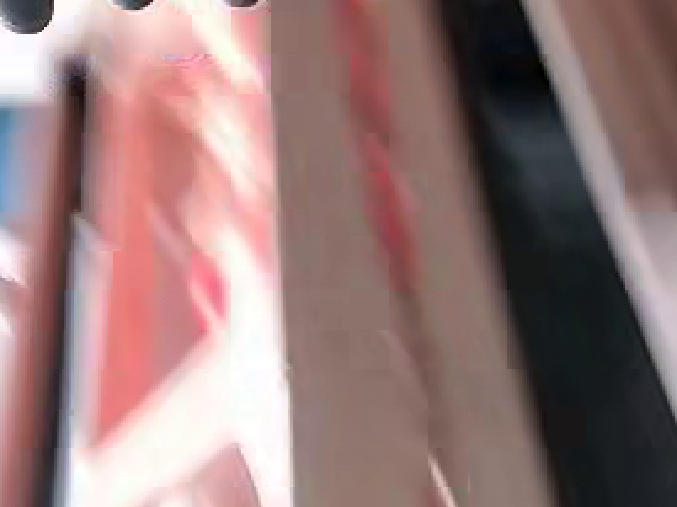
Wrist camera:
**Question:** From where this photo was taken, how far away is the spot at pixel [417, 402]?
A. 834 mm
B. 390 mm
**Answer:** B. 390 mm

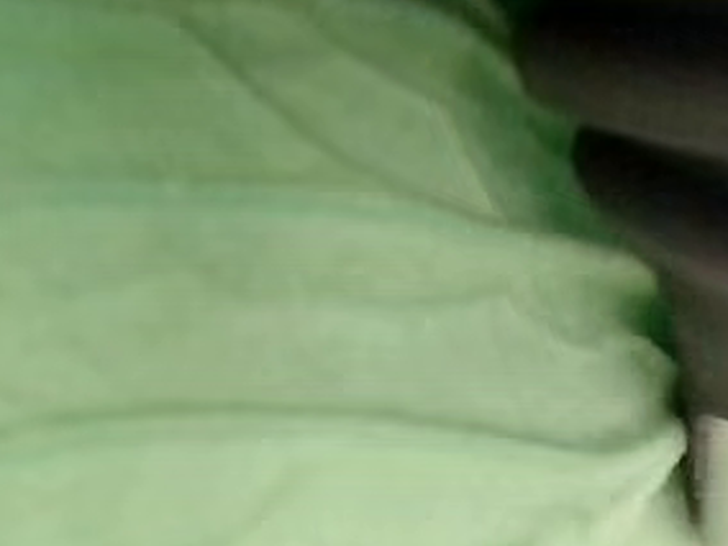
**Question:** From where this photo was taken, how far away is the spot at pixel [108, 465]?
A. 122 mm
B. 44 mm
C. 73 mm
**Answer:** C. 73 mm

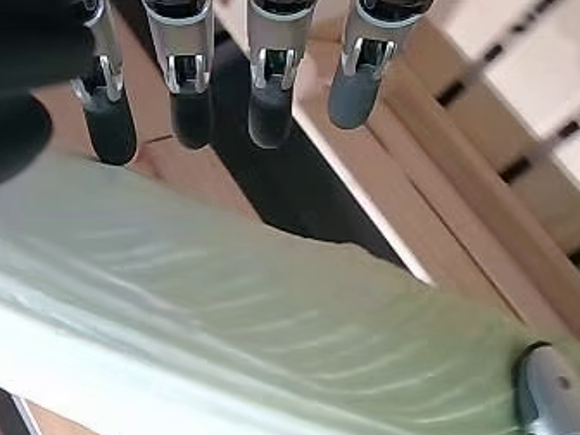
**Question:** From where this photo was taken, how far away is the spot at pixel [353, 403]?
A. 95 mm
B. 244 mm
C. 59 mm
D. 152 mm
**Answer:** D. 152 mm

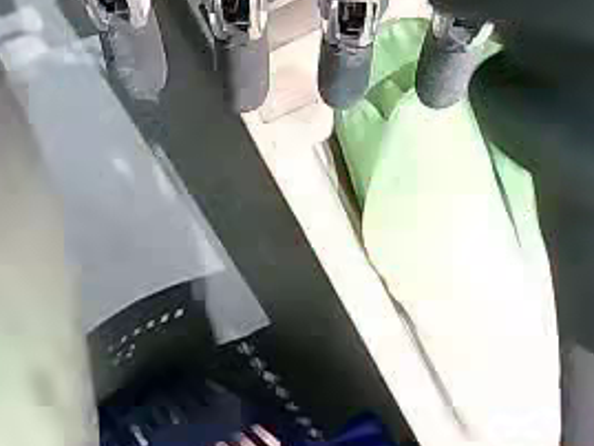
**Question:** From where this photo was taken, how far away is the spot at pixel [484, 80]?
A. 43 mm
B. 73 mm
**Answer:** B. 73 mm

